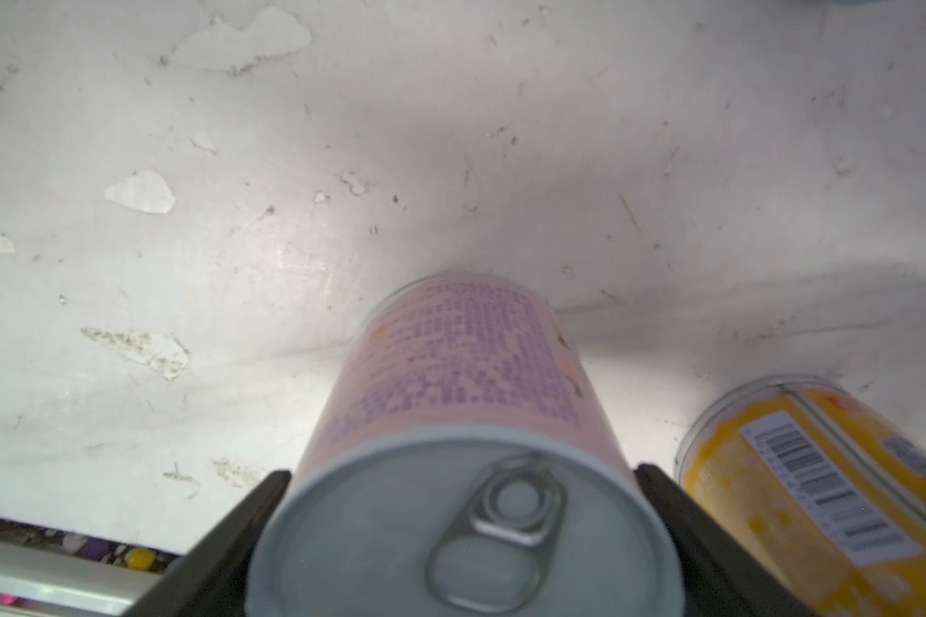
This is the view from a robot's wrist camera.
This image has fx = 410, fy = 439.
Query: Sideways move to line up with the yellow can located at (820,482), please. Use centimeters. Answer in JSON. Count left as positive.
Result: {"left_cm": -8.9}
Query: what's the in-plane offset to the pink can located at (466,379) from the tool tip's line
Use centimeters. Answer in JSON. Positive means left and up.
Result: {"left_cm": -0.1, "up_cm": 3.6}
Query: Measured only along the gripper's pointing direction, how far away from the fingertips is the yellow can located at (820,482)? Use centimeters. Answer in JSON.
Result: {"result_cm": 0.6}
